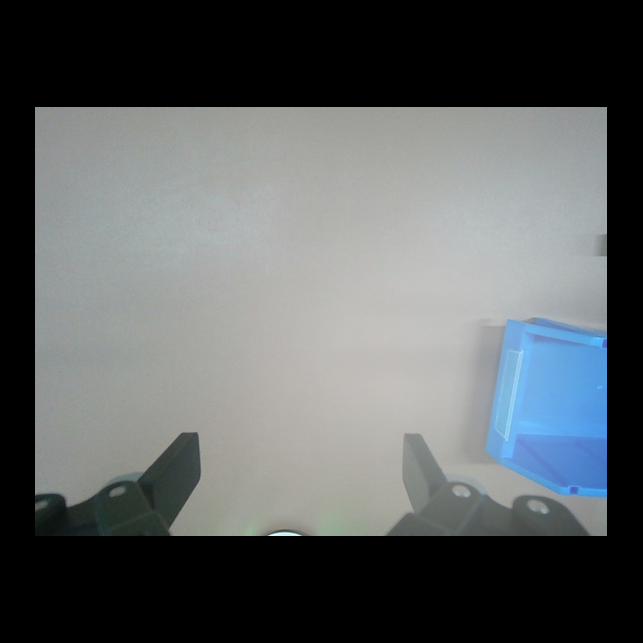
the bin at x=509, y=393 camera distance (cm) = 57.2
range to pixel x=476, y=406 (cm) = 63.6
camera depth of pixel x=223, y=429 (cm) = 65.2
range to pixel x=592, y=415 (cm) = 63.3
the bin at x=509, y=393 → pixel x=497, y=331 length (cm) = 10.9
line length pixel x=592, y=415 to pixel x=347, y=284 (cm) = 51.2
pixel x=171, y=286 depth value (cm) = 60.3
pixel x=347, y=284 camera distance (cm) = 59.8
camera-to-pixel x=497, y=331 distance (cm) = 60.9
